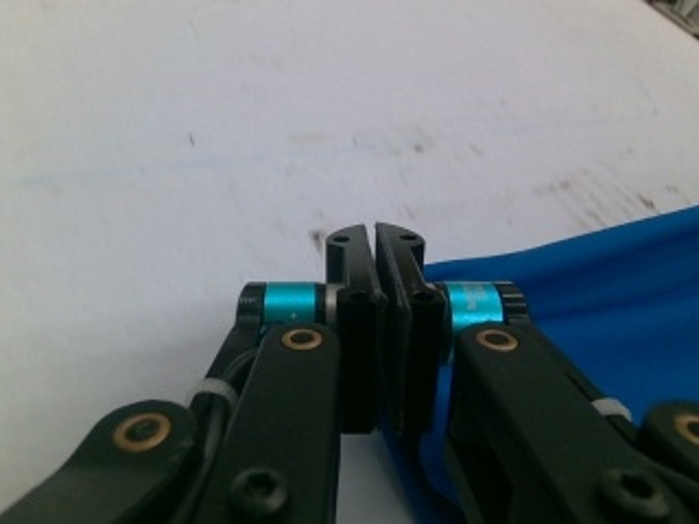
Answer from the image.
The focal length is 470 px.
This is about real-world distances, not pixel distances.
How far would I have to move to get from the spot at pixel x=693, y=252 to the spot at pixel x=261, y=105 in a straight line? 19.8 centimeters
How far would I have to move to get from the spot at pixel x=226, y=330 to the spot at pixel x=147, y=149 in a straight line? 7.0 centimeters
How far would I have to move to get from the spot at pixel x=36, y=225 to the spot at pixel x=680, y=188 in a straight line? 30.5 centimeters
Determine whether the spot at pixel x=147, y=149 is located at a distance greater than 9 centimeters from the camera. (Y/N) Y
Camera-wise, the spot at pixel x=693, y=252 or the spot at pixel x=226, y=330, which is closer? The spot at pixel x=226, y=330
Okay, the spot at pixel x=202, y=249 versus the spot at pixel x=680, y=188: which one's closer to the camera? The spot at pixel x=202, y=249
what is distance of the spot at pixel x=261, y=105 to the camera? 18.5 centimeters
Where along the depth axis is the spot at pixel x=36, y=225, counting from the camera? 12.0 centimeters
